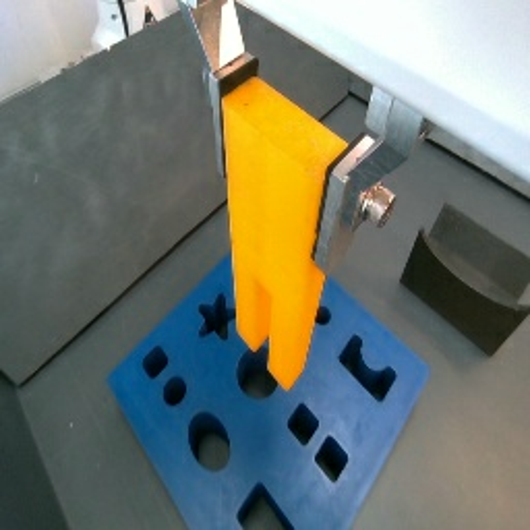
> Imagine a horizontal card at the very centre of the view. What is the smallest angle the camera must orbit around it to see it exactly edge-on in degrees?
Around 52°
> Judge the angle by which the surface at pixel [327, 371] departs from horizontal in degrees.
Around 1°
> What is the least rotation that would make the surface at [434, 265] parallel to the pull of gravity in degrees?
Around 4°
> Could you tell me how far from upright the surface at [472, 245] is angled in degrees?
Around 36°
